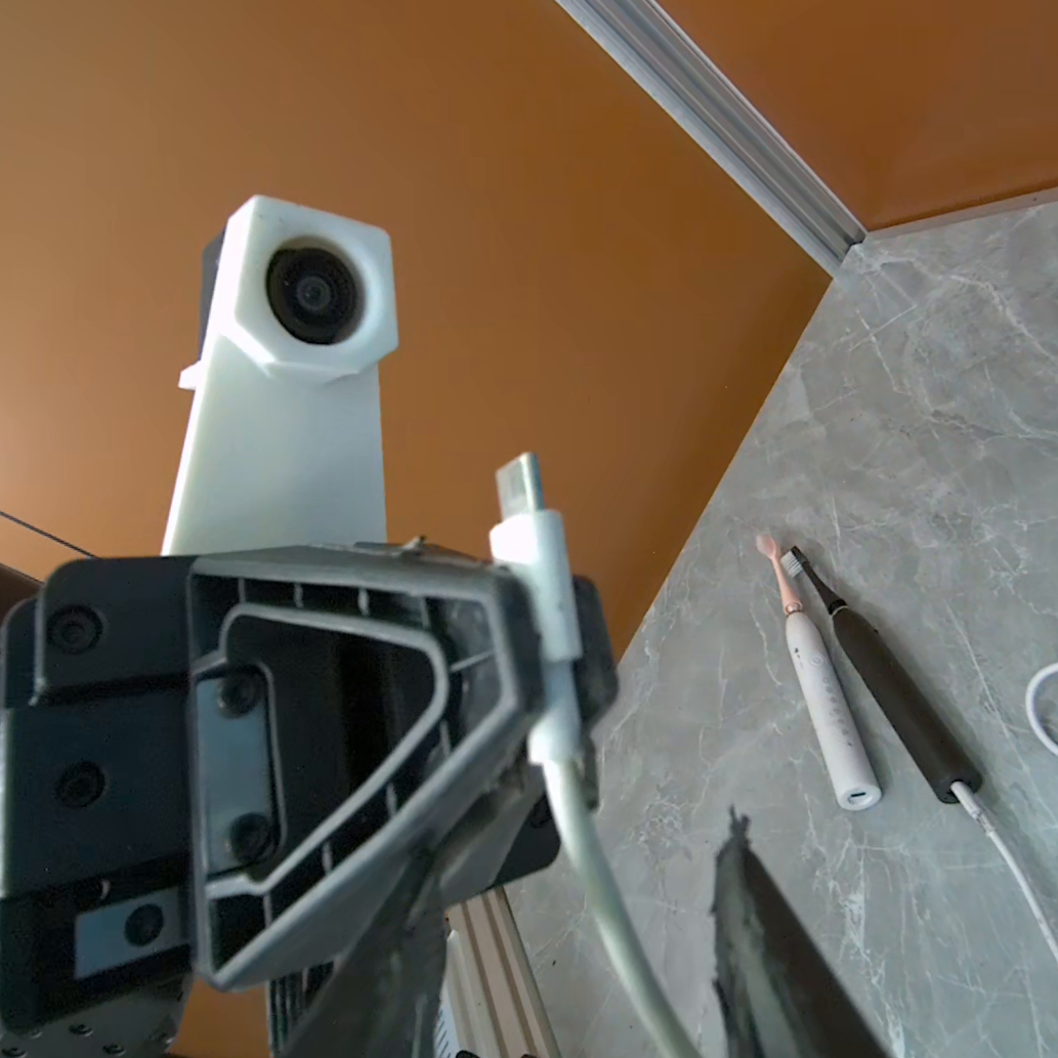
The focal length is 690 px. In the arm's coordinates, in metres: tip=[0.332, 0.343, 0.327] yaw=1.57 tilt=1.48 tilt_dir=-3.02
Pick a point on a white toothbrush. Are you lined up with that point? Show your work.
White toothbrush: at (852, 778)
Where the gripper would land if lowered vertically: (586, 886)
Offset right in the image ≈ -0.106 m, ignoring height (the point only appears right of the landing spot because of the viewpoint)
Offset up in the image ≈ 0.191 m
Image right, in the arm's axes = (cos(yaw), sin(yaw)) = (cos(1.57), sin(1.57)) = (0.001, 1.000)
Image up, in the arm's axes = (-sin(yaw), cos(yaw)) = (-1.000, 0.001)
Move = offset right × image right + offset up × image up = -0.106 × (0.001, 1.000) + 0.191 × (-1.000, 0.001) = (-0.191, -0.106) m
Goal = tip + move = (0.332, 0.343) + (-0.191, -0.106) = (0.141, 0.237) m
Distance to move = √((-0.191)² + (-0.106)²) = 0.218 m
Lined up (within 0.02 m)? 0.218 ≥ 0.02, so no
